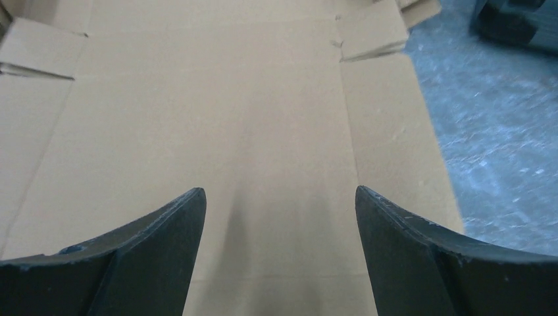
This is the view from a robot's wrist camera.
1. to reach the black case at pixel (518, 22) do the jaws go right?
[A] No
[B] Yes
B
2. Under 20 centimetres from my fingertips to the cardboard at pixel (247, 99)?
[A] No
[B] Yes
B
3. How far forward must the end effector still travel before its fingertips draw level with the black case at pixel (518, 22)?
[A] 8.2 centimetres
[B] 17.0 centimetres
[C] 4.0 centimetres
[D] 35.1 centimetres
B
